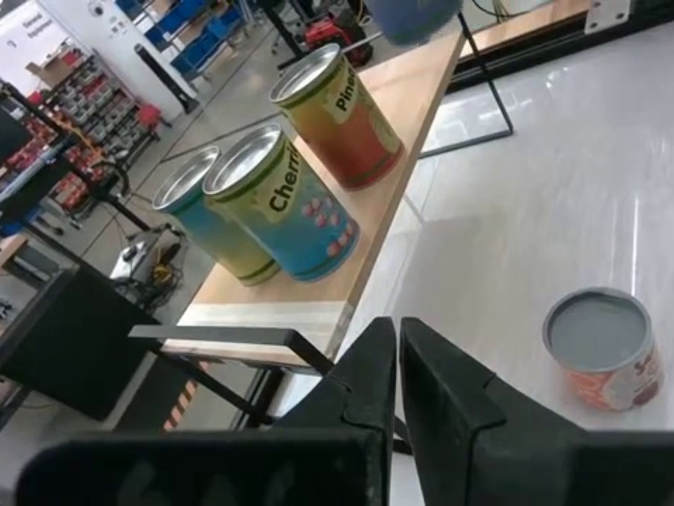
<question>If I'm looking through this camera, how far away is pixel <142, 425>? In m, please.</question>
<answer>2.179</answer>
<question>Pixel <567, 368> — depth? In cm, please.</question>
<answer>27.9</answer>
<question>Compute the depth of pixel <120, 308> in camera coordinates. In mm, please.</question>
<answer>2587</answer>
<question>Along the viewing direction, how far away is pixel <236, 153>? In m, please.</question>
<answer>0.319</answer>
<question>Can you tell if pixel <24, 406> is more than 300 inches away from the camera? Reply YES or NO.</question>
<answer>NO</answer>
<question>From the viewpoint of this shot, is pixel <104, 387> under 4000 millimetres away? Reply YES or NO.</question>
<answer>YES</answer>
